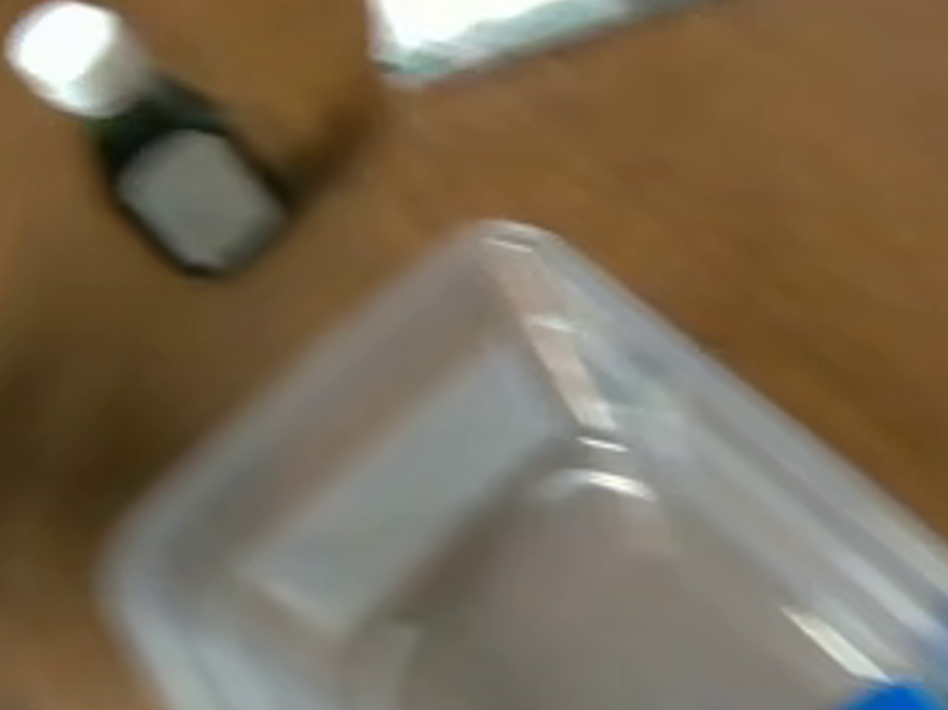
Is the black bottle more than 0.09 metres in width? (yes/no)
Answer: no
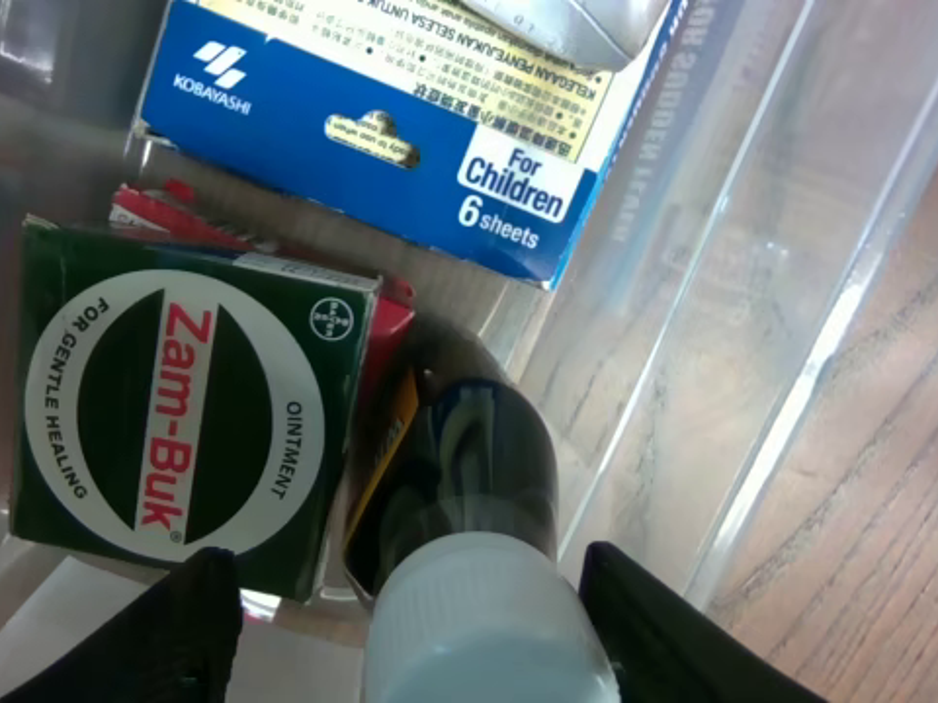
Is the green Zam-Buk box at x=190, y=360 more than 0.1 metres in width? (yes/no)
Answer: no
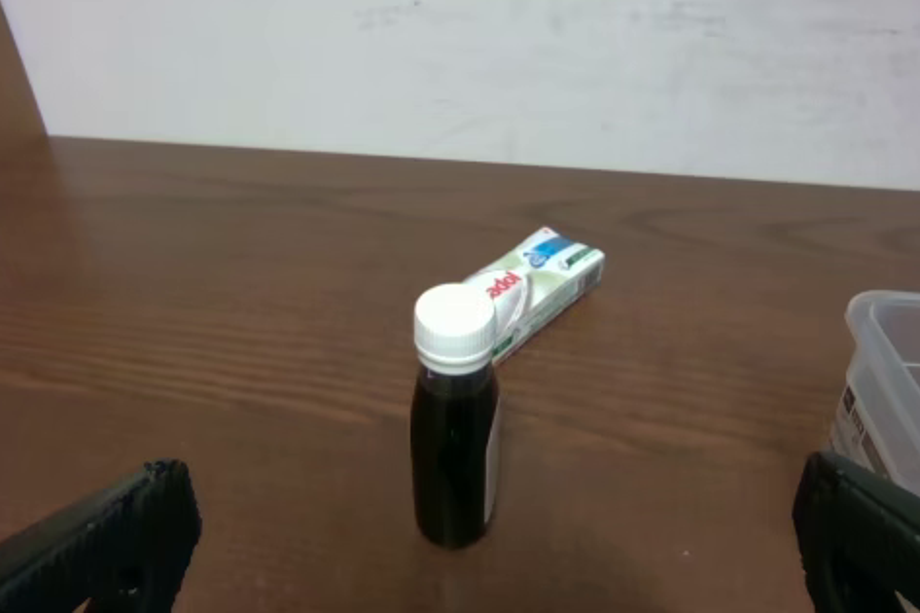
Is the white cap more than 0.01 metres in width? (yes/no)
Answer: yes
